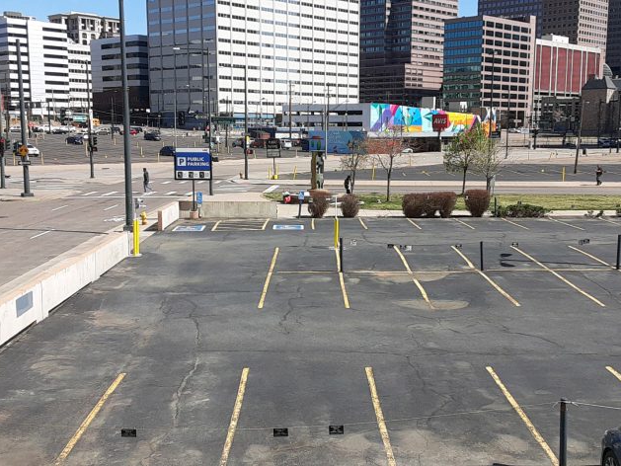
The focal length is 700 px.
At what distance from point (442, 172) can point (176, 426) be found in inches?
2656

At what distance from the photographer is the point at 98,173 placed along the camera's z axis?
226 ft

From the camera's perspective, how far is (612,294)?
19.4 meters

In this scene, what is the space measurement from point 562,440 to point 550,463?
0.67m

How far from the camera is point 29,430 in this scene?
1075 cm

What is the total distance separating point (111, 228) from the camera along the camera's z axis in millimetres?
32897

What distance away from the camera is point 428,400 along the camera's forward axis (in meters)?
11.8

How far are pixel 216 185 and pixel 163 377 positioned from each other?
4664 centimetres

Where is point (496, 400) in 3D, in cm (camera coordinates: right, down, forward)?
(316, 285, 1177)

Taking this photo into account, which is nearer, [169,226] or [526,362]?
[526,362]

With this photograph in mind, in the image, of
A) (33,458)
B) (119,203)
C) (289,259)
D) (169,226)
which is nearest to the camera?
(33,458)

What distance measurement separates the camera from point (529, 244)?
2793 cm

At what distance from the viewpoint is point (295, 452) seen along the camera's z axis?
9.88 metres

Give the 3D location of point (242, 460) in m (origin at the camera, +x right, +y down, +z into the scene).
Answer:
(-0.93, 3.13, 9.67)

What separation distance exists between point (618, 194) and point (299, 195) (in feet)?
85.8

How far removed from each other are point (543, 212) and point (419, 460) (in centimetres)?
3003

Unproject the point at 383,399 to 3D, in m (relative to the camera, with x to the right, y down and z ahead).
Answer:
(1.25, 2.83, 11.86)

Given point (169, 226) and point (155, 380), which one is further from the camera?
point (169, 226)

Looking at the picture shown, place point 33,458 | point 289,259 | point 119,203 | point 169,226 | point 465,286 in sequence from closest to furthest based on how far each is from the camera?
point 33,458 → point 465,286 → point 289,259 → point 169,226 → point 119,203

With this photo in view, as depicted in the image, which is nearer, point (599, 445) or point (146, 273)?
point (599, 445)

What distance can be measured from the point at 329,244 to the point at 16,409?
1757 cm

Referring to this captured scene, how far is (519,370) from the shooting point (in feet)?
43.4

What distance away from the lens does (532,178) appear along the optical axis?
66468 mm
